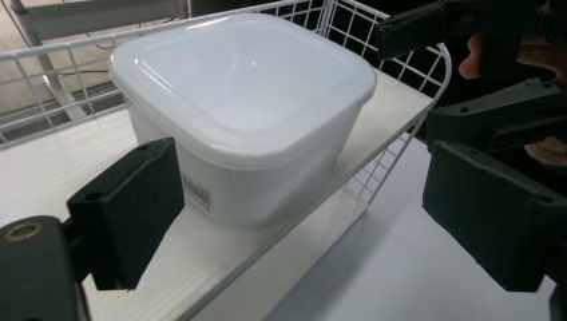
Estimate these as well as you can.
Seen from the camera, which is farther off, pixel (395, 38) or pixel (429, 288)? -> Pixel (429, 288).
How much distance lies between pixel (429, 288) and pixel (240, 141), point to point? No need to be exact. -> 0.36 m.
Pixel (186, 238) is it farther from camera than pixel (240, 141)? -> Yep.
What's the camera's distance to pixel (314, 51)? No need to be exact. -> 0.18 m.
At what distance from the camera does pixel (158, 221) appear? No need to be exact. -> 0.08 m.
I want to know how far pixel (483, 59) is from the camera. No need to be exact. -> 0.18 m.
